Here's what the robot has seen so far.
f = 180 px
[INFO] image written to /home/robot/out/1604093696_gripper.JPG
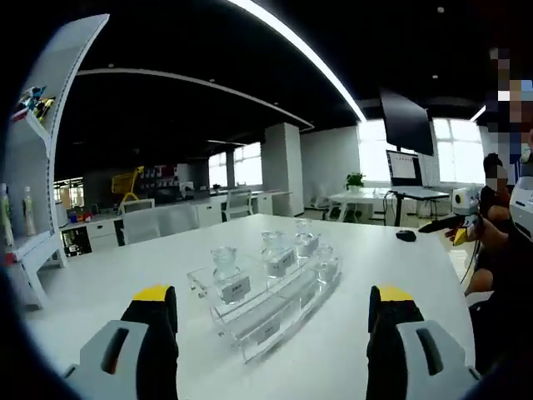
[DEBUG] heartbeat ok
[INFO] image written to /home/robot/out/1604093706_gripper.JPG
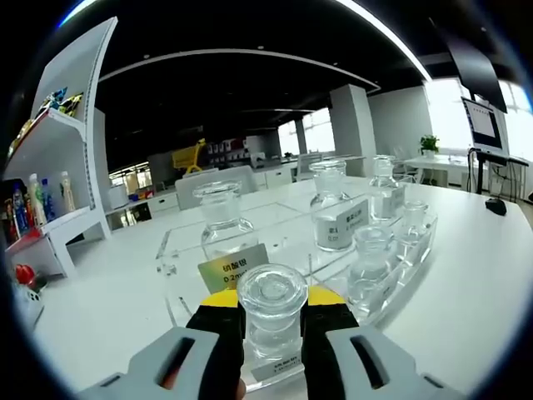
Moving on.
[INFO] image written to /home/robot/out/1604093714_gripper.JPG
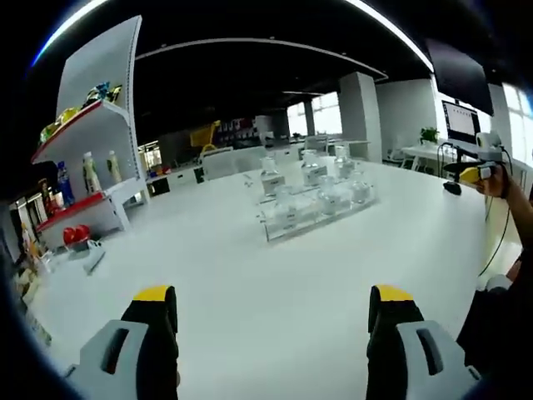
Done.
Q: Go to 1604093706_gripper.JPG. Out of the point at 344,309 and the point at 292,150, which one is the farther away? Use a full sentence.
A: In terms of distance to the camera, between the point at 344,309 and the point at 292,150 the larger belongs to the point at 292,150.
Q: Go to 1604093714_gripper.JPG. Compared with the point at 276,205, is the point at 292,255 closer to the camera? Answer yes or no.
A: yes
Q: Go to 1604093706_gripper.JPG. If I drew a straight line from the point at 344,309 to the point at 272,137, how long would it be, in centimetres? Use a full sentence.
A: Measured in 3D, the distance from the point at 344,309 to the point at 272,137 is 571.8 centimeters.
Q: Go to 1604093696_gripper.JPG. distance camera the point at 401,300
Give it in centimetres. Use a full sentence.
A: The estimated depth of the point at 401,300 from the camera is 6.9 centimeters.
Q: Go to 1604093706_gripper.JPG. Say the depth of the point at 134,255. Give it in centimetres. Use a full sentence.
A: The camera's distance to the point at 134,255 comes out to 35.9 centimeters.
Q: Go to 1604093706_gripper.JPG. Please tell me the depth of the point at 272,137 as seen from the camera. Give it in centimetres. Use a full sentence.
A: Looking through the camera, the point at 272,137 is about 536.5 centimeters away.
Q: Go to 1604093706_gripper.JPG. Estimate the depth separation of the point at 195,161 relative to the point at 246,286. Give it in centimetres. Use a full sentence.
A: Along the optical axis, the point at 195,161 is offset behind the point at 246,286 by 211.8 centimeters.
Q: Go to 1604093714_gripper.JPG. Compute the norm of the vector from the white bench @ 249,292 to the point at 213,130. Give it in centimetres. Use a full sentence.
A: The direct distance between the white bench @ 249,292 and the point at 213,130 works out to 261.2 centimeters.
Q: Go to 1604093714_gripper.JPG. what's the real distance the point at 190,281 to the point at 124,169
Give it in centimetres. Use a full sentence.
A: The point at 190,281 and the point at 124,169 are 83.8 centimeters apart.
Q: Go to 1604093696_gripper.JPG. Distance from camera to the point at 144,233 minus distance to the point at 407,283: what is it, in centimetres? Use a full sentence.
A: Along the depth axis, the point at 144,233 lies beyond the point at 407,283 by 48.6 centimeters.
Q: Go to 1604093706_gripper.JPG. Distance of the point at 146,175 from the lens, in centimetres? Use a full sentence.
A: The depth of the point at 146,175 is 384.6 centimeters.
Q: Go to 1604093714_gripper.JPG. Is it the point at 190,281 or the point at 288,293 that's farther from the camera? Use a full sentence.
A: As for the point at 190,281 and the point at 288,293, the farther away is the point at 190,281.
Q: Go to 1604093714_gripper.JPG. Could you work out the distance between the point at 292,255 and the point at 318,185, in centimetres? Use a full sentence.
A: The point at 318,185 lies at a distance from the point at 292,255 of about 19.3 centimeters.
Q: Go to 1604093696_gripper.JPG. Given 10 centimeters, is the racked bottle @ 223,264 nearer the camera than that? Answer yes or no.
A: no
